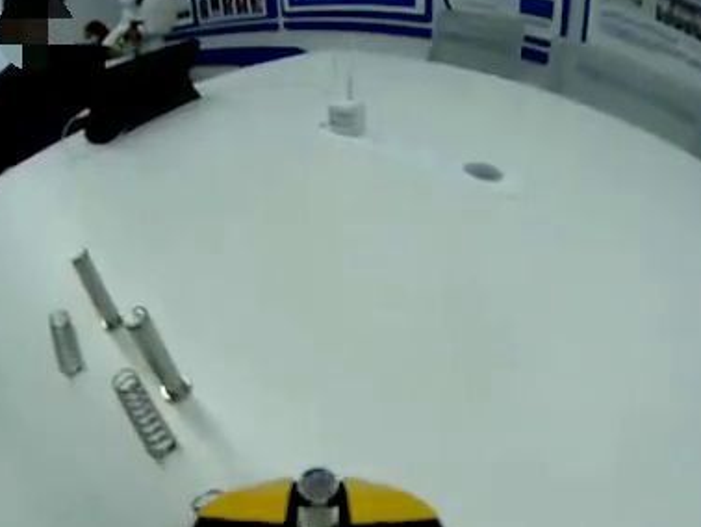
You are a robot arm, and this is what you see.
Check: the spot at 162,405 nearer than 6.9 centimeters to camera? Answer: no
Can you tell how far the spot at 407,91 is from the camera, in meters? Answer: 0.625 meters
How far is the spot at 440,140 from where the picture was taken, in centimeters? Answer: 44.0 centimeters
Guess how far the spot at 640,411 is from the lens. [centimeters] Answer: 16.4 centimeters
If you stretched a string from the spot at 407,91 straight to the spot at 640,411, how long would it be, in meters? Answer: 0.598 meters
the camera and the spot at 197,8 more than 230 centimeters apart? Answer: yes
